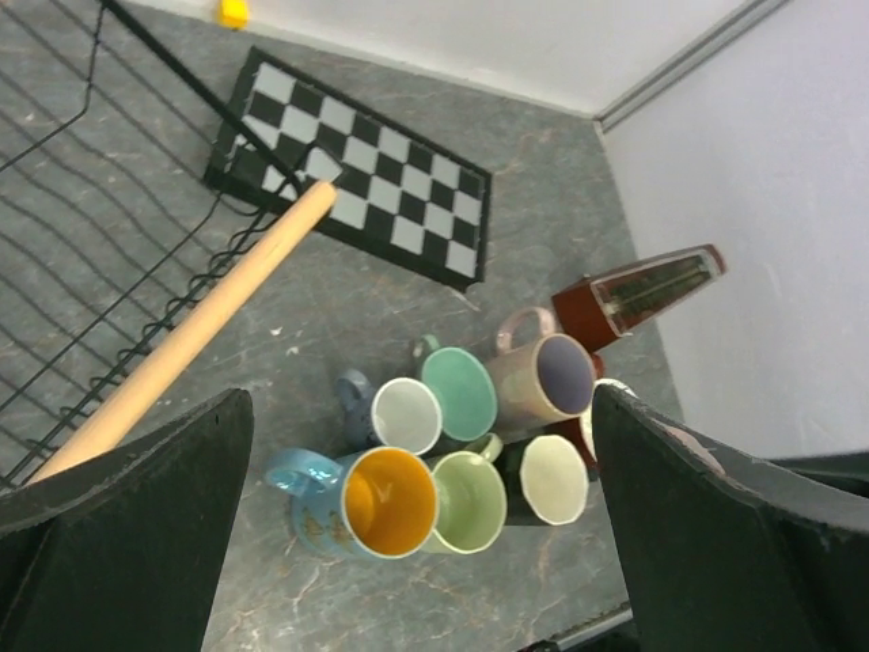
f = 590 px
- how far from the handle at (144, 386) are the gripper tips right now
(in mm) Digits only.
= 210
